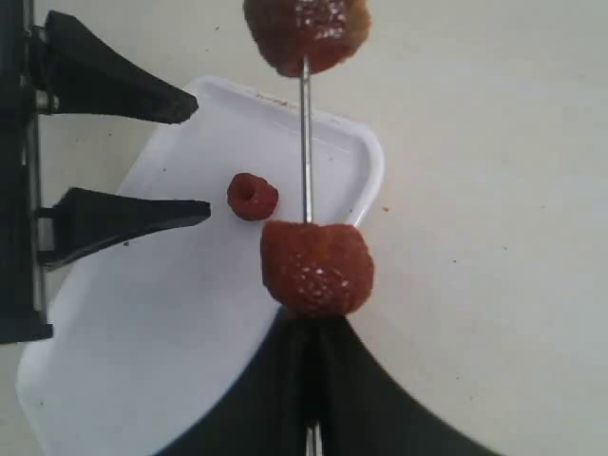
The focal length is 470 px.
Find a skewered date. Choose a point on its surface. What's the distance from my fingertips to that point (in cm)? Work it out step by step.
Where the fingertips would meet: at (308, 341), depth ≈ 12.0 cm
Skewered date: at (317, 268), depth ≈ 9.9 cm
Ahead = object depth - fingertip depth = 9.9 - 12.0 = -2.1 cm
Right of the fingertips ≈ 0.2 cm
Down from the fingertips ≈ -2.1 cm
Distance = √(ahead² + right² + down²) = √((-2.1)² + 0.2² + (-2.1)²) = 3.0 cm
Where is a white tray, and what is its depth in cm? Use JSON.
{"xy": [161, 317], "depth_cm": 28.7}
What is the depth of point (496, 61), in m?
0.225
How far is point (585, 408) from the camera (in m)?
0.161
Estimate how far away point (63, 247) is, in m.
0.168
